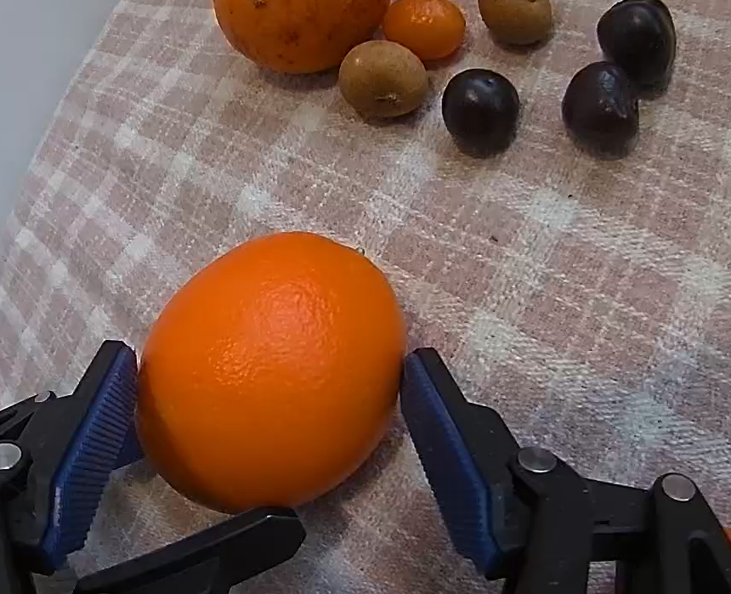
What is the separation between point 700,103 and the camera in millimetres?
123

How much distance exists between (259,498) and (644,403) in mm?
93

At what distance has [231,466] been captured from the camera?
0.102 meters

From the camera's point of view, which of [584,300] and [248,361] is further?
[584,300]

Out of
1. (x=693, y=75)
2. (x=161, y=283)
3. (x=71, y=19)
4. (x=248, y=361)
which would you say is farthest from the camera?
(x=71, y=19)

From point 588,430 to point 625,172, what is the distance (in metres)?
0.068

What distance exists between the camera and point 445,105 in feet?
0.482

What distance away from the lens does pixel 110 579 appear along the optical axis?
0.297 feet

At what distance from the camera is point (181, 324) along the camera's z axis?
0.109 metres

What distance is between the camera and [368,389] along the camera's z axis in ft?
0.361

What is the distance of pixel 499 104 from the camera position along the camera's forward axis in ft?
0.460

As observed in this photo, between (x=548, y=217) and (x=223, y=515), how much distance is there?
5.22 inches

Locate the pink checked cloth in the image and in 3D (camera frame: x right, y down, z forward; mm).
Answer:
(642, 280), at (72, -2, 123)

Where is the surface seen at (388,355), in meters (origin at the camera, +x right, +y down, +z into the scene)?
(0.005, 0.013, 0.115)

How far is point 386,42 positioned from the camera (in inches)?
6.11

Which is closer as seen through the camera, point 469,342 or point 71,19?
point 469,342

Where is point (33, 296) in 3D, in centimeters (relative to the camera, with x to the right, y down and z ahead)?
(-17.0, 0.4, 23.2)

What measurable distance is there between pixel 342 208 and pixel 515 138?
5.9cm
